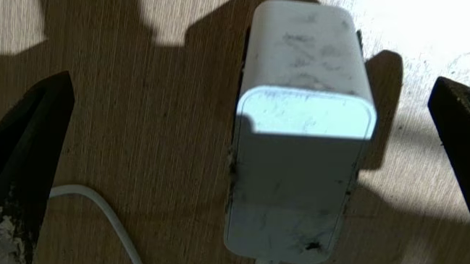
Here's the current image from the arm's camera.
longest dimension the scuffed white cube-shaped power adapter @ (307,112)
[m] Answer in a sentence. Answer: The real-world length of the scuffed white cube-shaped power adapter @ (307,112) comes to approximately 0.069 metres.
